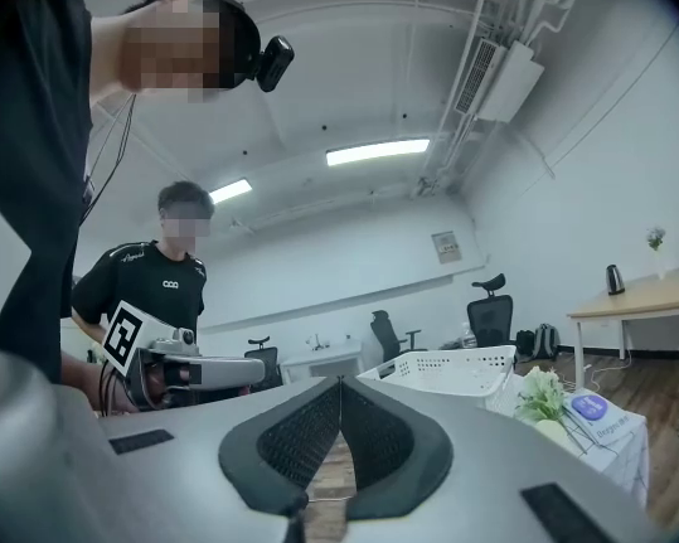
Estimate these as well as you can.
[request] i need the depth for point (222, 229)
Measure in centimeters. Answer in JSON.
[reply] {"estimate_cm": 333}
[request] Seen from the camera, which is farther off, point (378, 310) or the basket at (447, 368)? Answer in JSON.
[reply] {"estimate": "point (378, 310)"}
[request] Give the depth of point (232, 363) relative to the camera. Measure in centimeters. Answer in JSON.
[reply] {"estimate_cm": 16}
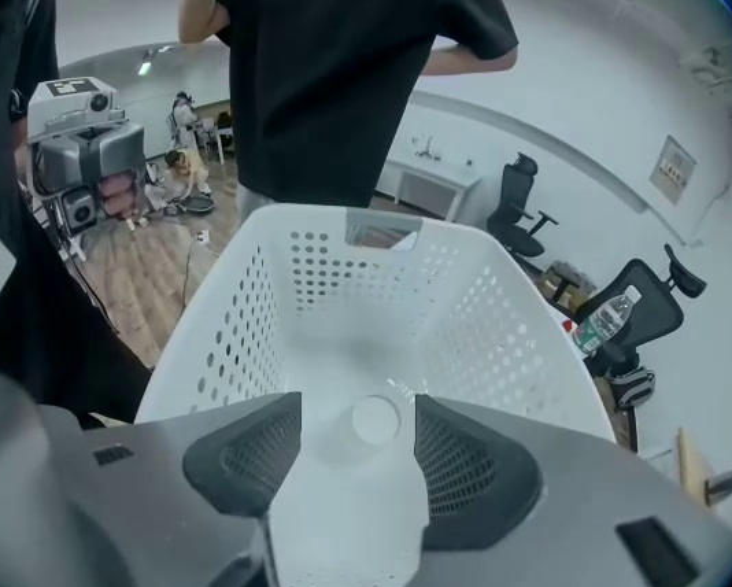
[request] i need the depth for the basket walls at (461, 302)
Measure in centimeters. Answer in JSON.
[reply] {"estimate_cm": 26}
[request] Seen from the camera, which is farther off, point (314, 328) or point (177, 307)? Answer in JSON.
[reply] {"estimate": "point (177, 307)"}
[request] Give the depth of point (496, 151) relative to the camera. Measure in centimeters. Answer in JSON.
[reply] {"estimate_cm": 179}
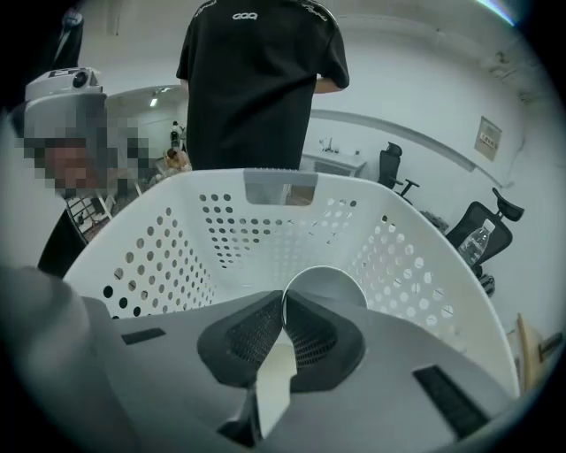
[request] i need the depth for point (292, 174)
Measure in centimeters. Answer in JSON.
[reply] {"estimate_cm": 13}
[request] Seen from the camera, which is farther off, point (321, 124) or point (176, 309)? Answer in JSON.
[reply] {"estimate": "point (321, 124)"}
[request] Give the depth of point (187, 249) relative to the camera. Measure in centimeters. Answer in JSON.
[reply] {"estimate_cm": 16}
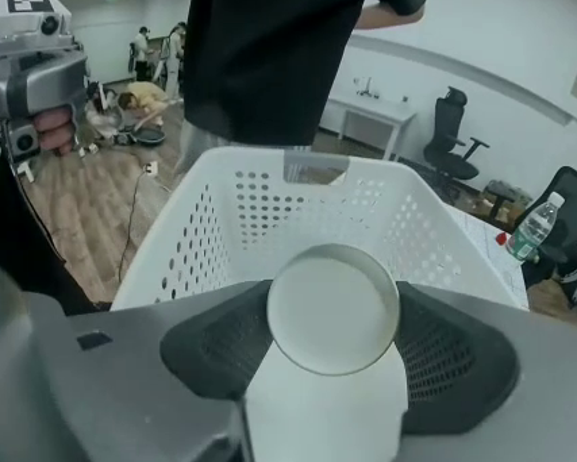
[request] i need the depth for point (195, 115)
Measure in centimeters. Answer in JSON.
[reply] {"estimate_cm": 44}
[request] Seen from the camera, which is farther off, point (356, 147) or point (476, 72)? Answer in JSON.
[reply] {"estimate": "point (356, 147)"}
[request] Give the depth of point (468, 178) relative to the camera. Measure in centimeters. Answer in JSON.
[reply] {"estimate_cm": 144}
